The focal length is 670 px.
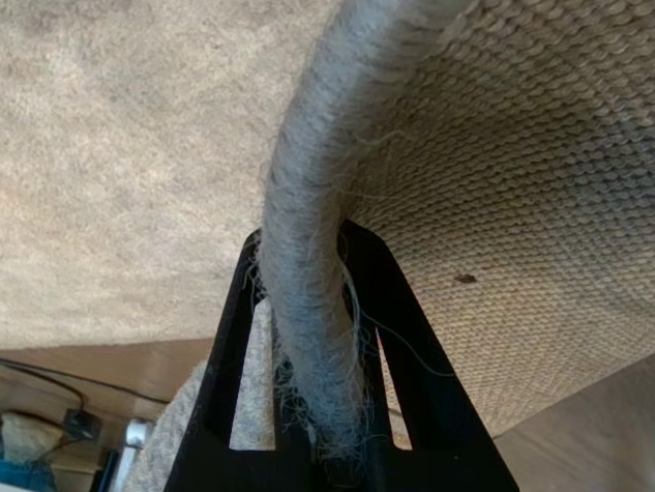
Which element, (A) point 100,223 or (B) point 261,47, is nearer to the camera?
(B) point 261,47

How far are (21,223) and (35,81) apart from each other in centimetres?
17.0

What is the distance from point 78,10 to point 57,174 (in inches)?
5.52

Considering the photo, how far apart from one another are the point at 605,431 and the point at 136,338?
0.450 m

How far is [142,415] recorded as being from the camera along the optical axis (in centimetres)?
102.8

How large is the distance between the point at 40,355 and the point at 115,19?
0.637 m

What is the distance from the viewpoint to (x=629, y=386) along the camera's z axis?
0.530m

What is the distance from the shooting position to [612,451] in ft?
2.280

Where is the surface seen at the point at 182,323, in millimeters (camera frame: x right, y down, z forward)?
(-124, 66, 565)

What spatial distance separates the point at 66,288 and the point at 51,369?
36.6 cm

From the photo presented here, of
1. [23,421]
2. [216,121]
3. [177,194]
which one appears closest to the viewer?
[216,121]

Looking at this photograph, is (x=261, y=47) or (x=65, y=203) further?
(x=65, y=203)

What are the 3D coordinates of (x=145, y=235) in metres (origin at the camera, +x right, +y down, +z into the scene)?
(-0.117, -0.007, 0.423)

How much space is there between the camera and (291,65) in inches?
10.39

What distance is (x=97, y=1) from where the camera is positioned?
246 millimetres

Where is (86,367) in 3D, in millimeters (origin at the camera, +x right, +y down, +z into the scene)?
(-297, 149, 797)

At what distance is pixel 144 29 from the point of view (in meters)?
0.256

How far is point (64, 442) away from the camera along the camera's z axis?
1347mm

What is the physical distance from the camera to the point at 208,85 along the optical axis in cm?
28.0

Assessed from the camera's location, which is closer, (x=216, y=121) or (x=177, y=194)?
(x=216, y=121)

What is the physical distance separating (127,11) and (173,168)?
0.107m

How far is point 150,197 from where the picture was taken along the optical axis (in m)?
0.376

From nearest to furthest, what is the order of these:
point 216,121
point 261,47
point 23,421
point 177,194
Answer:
1. point 261,47
2. point 216,121
3. point 177,194
4. point 23,421
